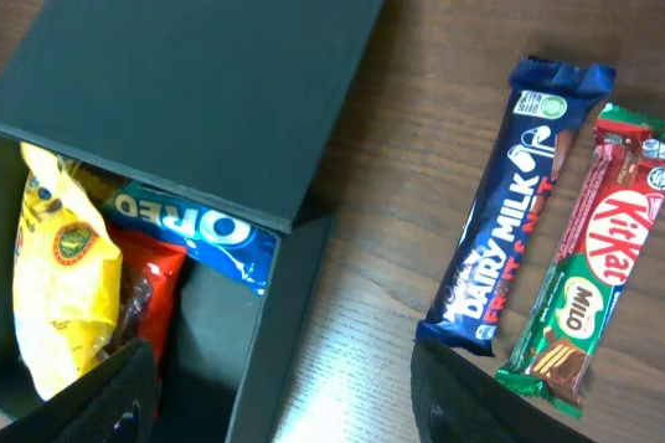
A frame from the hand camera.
Query: Suppose two grippers wait at opposite side edges of the image. Which one, right or left, has the longer reach to the lid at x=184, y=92?
Result: Right.
Query: Would a left-to-right scan of this photo reach the lid before the dark blue packet at x=558, y=88?
Result: Yes.
